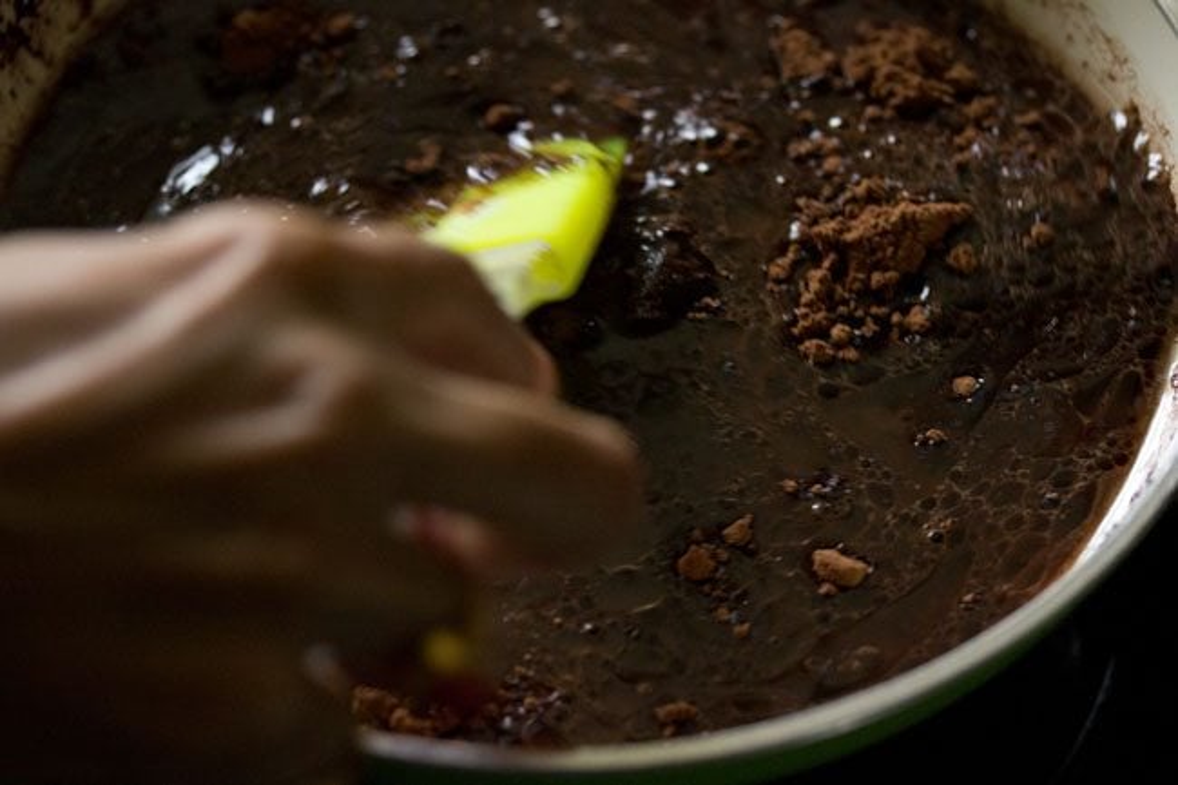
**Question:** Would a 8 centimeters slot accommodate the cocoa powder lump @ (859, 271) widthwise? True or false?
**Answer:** True

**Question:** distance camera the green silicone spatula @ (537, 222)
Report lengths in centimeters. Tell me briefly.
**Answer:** Depth: 50.2 centimeters.

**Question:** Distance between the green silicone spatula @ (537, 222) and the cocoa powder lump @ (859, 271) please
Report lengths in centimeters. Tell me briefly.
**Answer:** That's roughly 7.3 centimeters.

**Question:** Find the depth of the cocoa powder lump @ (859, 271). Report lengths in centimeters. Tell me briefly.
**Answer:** The cocoa powder lump @ (859, 271) sits about 50.1 centimeters away.

